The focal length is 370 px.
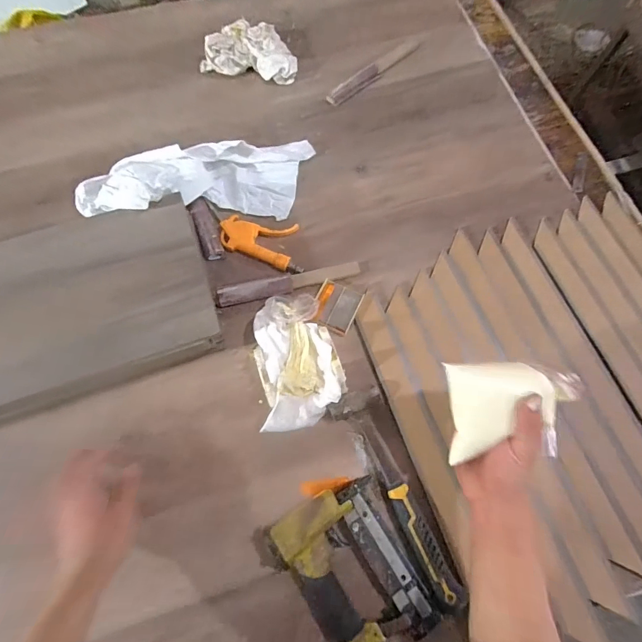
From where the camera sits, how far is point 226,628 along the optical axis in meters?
0.45

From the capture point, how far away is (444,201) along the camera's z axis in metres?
0.66

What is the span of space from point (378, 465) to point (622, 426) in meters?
0.34

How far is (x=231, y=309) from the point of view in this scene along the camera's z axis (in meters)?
0.58

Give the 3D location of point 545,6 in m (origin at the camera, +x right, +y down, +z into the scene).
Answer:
(1.171, -1.640, 1.943)

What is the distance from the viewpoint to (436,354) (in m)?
0.54

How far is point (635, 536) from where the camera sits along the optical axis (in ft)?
1.55

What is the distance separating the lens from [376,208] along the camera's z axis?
2.167 feet

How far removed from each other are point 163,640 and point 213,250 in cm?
52.0

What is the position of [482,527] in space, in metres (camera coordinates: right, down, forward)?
(0.165, 0.212, 0.383)

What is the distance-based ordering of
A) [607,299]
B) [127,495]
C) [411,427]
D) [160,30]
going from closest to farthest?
1. [127,495]
2. [411,427]
3. [607,299]
4. [160,30]

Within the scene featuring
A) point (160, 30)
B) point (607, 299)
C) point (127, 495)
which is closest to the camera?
point (127, 495)

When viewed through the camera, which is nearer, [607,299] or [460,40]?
[607,299]

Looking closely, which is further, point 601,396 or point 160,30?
point 160,30

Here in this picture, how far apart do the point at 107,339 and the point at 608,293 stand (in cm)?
75.4

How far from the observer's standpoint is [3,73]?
76.5 cm

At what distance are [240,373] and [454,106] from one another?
0.62 metres

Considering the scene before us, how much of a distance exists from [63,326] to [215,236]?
0.26m

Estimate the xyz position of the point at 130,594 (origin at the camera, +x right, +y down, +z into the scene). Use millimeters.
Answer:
(-237, 339, 462)

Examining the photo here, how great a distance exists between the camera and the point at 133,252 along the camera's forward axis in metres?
0.54

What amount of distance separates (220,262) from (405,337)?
31.7cm

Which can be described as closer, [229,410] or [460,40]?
[229,410]

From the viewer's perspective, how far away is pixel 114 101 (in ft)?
2.60
